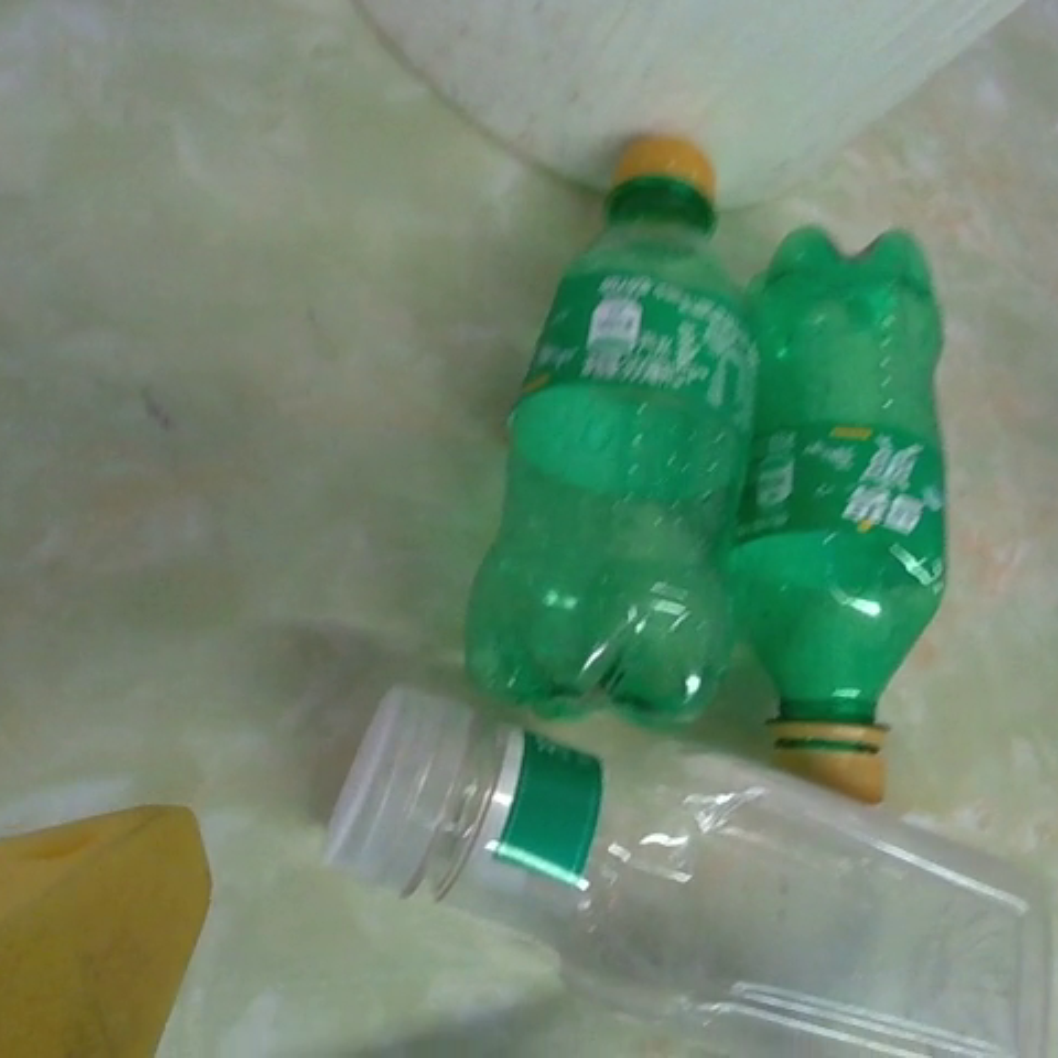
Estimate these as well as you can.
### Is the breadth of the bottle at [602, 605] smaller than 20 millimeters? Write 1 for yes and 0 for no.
0

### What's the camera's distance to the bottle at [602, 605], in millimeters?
I'd say 183 millimeters.

